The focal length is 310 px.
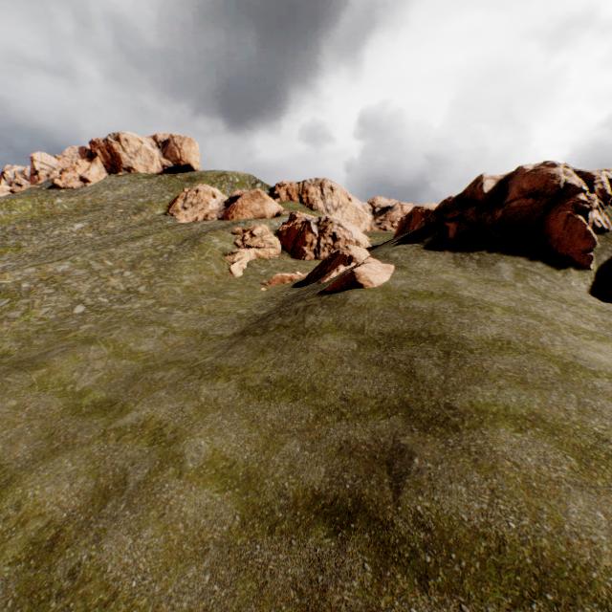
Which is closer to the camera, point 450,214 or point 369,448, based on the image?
point 369,448

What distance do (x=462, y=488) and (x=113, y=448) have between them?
31.1 feet

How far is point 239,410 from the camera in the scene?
33.2 ft

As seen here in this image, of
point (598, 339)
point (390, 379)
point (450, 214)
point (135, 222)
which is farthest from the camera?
point (135, 222)

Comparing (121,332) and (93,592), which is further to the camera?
(121,332)

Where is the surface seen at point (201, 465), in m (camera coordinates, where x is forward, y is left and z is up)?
(8.28, 2.83, -4.31)

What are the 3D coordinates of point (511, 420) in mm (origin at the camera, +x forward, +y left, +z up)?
(7184, -4815, -2683)

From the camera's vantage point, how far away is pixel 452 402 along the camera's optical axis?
8227mm

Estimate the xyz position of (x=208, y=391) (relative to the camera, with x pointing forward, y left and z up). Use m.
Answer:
(11.20, 3.55, -3.13)

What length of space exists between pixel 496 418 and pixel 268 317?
11384 millimetres

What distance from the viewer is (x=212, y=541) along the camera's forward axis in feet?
21.4

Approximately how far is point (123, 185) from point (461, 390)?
81.8m

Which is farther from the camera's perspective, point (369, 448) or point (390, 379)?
point (390, 379)

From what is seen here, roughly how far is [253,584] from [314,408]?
4524mm

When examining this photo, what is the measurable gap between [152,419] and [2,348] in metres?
14.7

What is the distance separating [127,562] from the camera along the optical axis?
20.6 ft

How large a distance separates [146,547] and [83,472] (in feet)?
11.4

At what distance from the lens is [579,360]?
8.89m

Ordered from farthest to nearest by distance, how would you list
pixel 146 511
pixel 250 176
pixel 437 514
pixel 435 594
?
pixel 250 176
pixel 146 511
pixel 437 514
pixel 435 594

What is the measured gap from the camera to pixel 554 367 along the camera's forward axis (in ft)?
28.5

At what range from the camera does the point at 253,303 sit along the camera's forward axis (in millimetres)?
22031

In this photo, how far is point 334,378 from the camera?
10.6m

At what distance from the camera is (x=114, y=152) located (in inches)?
3039
